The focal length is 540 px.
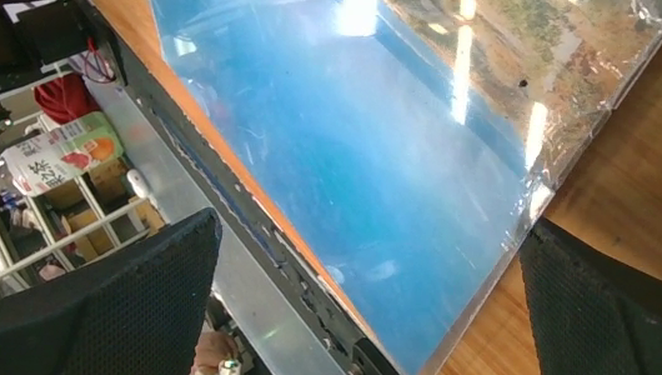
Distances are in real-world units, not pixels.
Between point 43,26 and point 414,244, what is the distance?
0.555 metres

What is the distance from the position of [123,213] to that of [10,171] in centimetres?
354.5

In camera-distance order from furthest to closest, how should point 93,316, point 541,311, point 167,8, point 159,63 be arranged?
1. point 159,63
2. point 167,8
3. point 541,311
4. point 93,316

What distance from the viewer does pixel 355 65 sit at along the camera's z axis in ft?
0.647

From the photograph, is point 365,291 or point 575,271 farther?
point 365,291

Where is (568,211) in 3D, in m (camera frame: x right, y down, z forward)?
(0.068, 0.007, 0.147)

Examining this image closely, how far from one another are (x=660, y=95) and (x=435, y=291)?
0.483 feet

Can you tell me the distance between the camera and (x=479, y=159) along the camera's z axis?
0.535ft

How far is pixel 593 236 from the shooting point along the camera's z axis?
0.471 ft

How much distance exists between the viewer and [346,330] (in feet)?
1.317

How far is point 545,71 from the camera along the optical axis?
124mm

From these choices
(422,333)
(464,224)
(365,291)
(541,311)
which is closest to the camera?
(541,311)

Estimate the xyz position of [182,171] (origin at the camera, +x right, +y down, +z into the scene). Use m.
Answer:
(-0.167, -0.019, 0.635)

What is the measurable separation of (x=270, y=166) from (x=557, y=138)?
23.3 centimetres

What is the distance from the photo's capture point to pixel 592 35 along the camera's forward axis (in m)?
0.108

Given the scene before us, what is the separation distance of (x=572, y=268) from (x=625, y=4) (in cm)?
5.3

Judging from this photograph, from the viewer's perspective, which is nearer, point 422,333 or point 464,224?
point 464,224

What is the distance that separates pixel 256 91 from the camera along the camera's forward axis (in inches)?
11.70

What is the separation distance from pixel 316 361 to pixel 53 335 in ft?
1.580

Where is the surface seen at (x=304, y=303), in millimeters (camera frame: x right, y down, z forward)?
(-20, 94, 452)

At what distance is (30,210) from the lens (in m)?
4.451

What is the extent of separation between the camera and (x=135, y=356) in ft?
0.353

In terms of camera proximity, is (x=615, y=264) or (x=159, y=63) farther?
(x=159, y=63)
